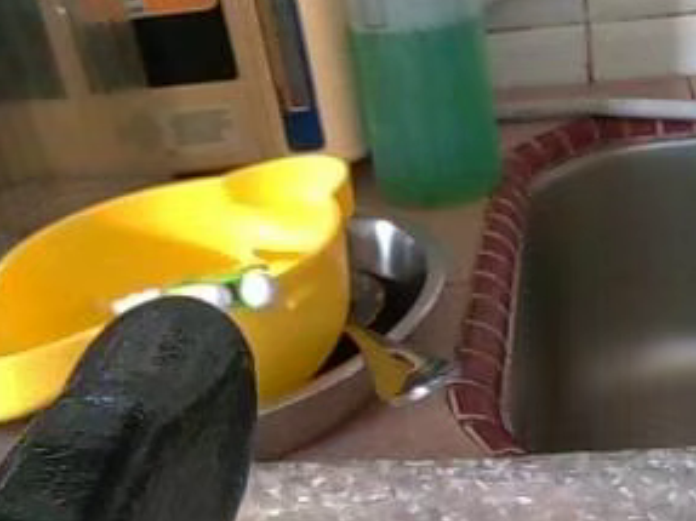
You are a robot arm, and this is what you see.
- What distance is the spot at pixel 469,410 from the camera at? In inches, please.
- 11.6 in
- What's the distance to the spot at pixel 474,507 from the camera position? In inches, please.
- 8.7 in
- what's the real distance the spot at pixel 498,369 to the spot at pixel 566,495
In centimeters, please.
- 10.4 cm
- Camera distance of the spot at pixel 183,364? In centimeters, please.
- 9.0 cm
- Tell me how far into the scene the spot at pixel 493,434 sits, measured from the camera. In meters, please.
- 0.283 m
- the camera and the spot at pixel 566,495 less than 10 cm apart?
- Nope
